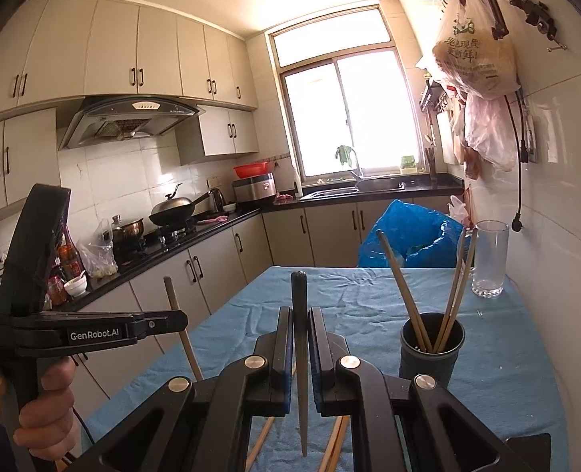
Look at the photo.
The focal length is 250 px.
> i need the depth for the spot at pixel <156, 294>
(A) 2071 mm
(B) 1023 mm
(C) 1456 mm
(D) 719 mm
(B) 1023 mm
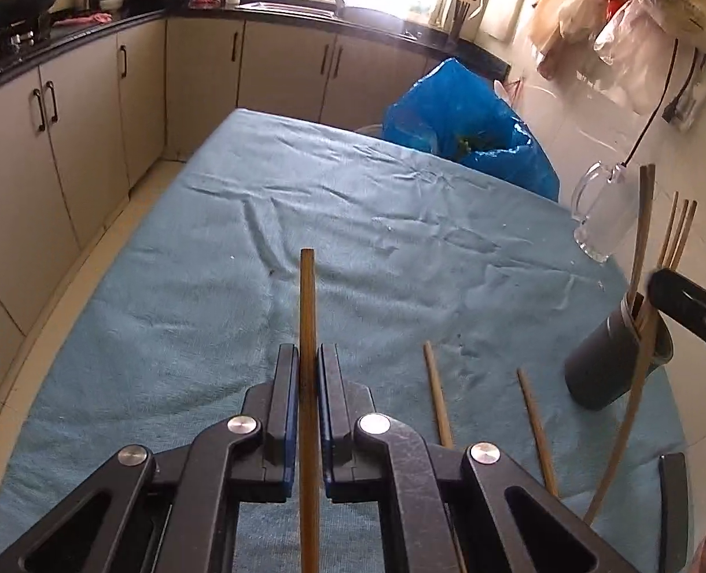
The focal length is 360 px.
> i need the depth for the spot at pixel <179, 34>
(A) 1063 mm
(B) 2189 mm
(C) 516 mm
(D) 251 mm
(A) 1063 mm
